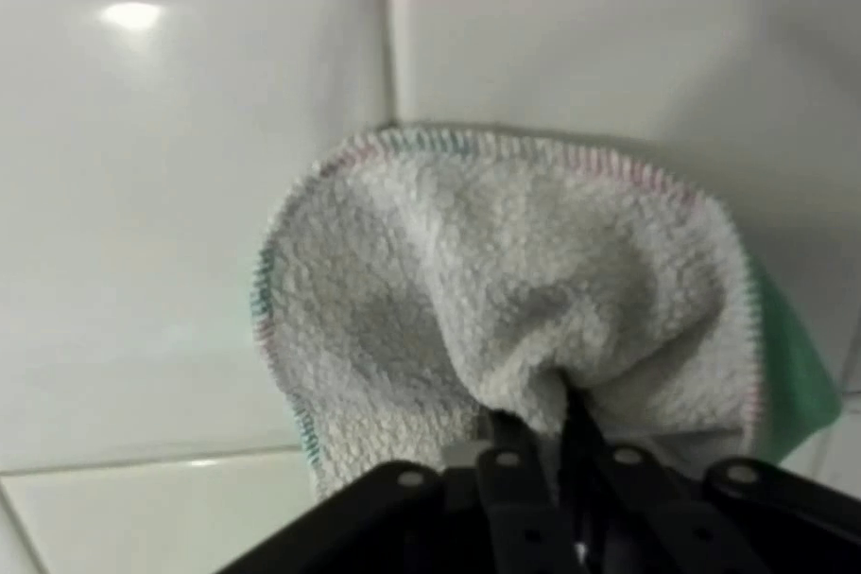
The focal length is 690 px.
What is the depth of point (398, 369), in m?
0.158
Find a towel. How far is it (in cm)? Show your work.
Pixel: (498, 270)
Opposite edges: (255, 320), (773, 285)
Apparent size = √((773 - 255)² + (320 - 285)²) = 519 px
Actual size ≈ 10.9 cm
Depth = focal length · actual size / apparent size = 690 · 10.9 / 519 = 14.5 cm
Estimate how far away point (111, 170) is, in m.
0.141
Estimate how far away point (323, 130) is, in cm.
13.9
